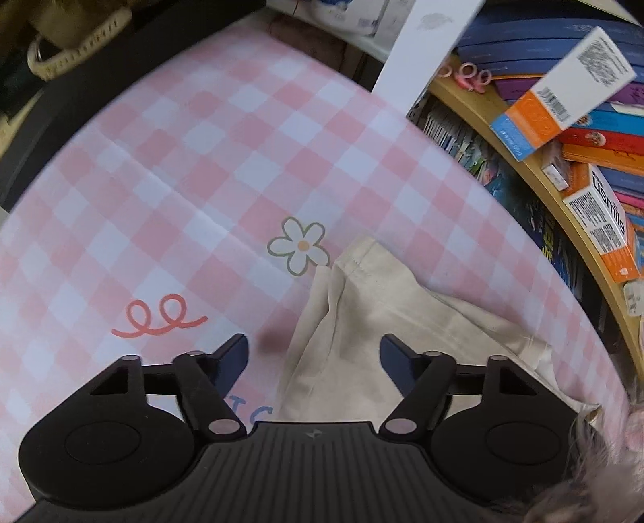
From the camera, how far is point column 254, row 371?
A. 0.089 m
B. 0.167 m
B
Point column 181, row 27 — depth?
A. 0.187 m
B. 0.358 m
A
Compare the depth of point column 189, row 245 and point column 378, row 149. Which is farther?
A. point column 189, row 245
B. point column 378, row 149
B
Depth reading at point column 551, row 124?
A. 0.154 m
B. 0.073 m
A
